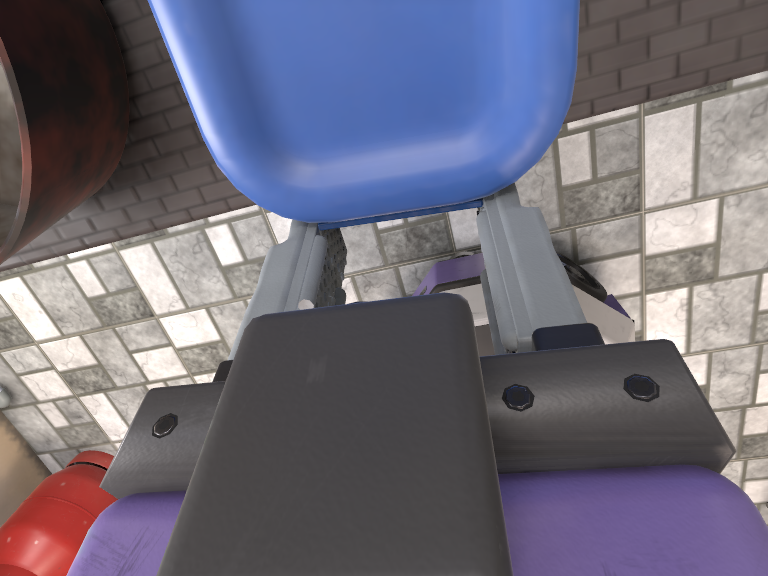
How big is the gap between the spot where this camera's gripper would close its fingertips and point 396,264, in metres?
0.87

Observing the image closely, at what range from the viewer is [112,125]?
0.611ft

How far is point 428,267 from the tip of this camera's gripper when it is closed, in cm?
86.8

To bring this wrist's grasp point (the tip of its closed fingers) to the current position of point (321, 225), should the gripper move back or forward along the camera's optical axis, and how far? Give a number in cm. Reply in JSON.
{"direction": "back", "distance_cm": 2.3}

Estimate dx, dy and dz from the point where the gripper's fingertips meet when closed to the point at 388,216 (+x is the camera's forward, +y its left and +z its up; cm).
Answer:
(-2.6, 0.6, -0.6)

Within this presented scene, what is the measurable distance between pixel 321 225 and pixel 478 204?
4.7 centimetres

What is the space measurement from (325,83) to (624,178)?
0.94 meters

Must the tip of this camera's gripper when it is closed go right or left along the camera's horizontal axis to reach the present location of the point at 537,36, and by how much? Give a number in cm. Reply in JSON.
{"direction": "right", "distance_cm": 2.7}

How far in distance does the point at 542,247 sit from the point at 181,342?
1243 mm

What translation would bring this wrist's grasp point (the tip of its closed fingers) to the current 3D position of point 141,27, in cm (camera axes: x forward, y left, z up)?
(3.0, 11.2, 8.4)

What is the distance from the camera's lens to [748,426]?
115.5 cm

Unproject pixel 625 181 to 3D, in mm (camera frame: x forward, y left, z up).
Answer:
(889, -495, 218)

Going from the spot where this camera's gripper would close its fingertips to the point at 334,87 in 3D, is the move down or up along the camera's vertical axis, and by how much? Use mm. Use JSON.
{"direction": "up", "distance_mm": 24}

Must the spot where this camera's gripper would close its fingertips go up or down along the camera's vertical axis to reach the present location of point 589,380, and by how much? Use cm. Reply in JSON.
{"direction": "down", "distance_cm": 4.2}

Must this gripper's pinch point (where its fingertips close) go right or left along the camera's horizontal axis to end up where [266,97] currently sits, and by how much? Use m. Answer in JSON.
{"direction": "left", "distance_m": 0.039}

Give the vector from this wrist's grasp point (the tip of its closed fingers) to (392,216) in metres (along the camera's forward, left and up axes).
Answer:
(-0.026, 0.005, -0.006)

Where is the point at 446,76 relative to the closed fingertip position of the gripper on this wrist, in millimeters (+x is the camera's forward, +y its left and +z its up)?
(-47, -8, 25)

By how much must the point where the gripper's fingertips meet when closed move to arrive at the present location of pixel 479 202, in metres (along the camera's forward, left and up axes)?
(-0.030, -0.020, -0.003)

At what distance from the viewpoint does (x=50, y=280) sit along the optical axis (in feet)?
3.70

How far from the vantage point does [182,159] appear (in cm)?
21.1
